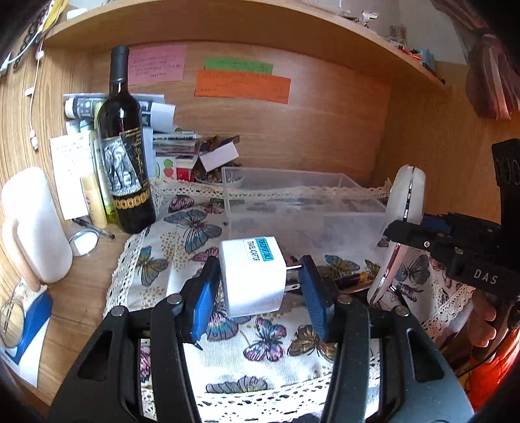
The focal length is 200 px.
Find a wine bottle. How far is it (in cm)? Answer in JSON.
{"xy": [125, 156], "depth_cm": 21.6}
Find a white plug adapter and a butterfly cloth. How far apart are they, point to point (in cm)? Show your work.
White plug adapter: at (252, 275), depth: about 9.3 cm
Butterfly cloth: at (260, 341), depth: about 16.4 cm
Offset in the image plane: about 9.6 cm
Depth offset = 16.4 - 9.3 = 7.1 cm
Total distance = sqrt(offset in the image plane^2 + depth offset^2) = sqrt(9.6^2 + 7.1^2) = 11.9 cm
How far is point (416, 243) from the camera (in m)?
0.117
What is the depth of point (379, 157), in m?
0.513
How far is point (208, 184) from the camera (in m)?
0.359
